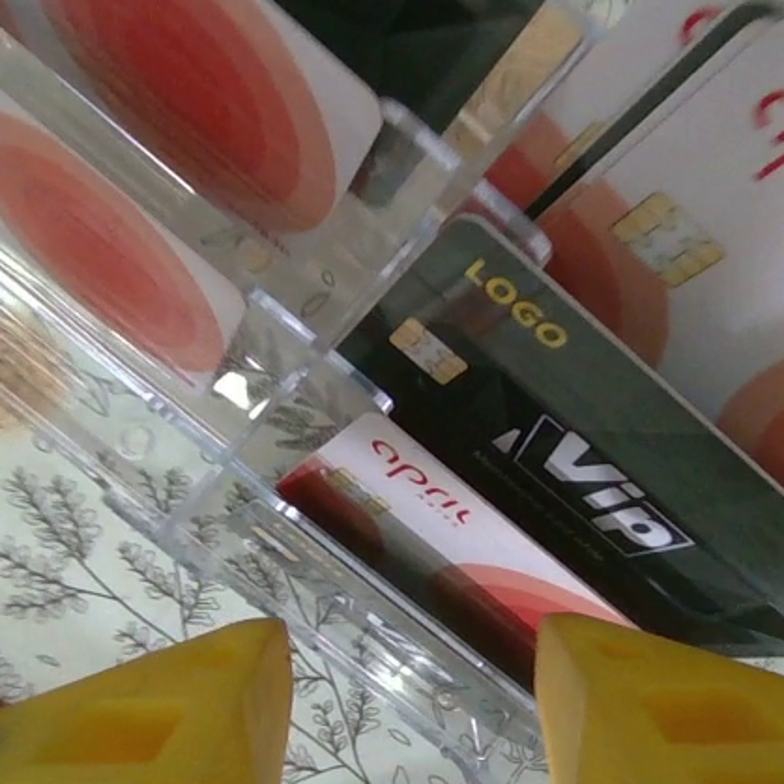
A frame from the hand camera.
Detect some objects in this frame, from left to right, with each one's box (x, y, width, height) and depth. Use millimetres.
- red and white object: [279, 414, 348, 252], 121 mm
- clear plastic card holder: [440, 180, 112, 86], 90 mm

